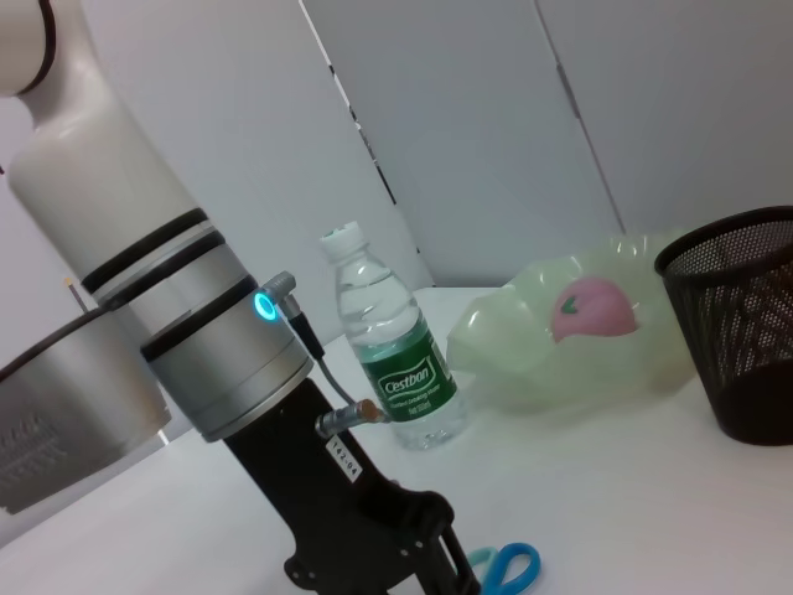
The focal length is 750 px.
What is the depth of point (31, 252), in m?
0.820
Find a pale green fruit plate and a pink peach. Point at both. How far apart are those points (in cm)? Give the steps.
Pale green fruit plate: pixel (521, 353), depth ≈ 63.1 cm
Pink peach: pixel (595, 308), depth ≈ 57.7 cm
Gap across the image ≈ 6.2 cm
Depth gap = 63.1 − 57.7 = 5.4 cm
Straight-line distance = √(gap across the image² + depth gap²) = √(6.2² + 5.4²) = 8.2 cm
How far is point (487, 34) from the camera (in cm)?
68.3
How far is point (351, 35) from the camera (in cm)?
87.9
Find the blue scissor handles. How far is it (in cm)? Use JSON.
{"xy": [508, 568], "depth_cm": 39.7}
